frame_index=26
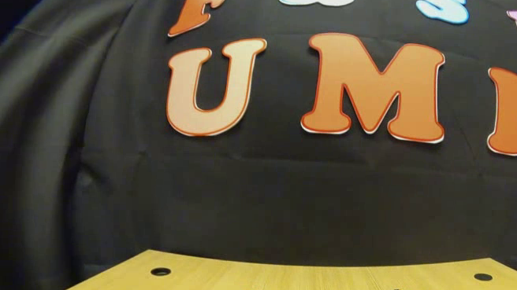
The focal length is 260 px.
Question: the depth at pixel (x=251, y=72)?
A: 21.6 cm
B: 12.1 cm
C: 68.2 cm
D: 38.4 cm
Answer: C

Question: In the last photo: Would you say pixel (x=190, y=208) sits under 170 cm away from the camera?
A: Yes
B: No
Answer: A

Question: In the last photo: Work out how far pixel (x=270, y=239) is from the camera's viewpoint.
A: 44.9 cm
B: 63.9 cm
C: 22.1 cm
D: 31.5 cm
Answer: B

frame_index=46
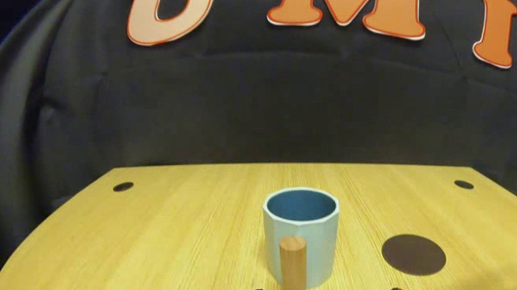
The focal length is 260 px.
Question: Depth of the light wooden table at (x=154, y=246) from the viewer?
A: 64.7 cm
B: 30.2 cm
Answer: B

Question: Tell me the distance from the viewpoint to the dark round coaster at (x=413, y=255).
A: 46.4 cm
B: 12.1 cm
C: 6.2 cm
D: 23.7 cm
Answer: D

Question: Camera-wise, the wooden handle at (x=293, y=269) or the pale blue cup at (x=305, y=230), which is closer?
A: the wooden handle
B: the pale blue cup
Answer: A

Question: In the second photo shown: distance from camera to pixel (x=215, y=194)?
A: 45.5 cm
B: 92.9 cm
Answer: A

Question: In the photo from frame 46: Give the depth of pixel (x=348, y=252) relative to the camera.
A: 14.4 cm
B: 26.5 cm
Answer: B

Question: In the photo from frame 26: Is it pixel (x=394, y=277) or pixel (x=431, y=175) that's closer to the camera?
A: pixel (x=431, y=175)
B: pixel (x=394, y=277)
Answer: B

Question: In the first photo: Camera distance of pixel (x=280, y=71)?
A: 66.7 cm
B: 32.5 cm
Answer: A

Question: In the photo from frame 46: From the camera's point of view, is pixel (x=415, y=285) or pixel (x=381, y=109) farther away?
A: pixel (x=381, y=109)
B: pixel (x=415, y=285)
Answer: A

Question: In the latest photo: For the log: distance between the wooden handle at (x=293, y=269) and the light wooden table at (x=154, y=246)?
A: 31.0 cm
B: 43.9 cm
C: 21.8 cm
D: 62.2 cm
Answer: C

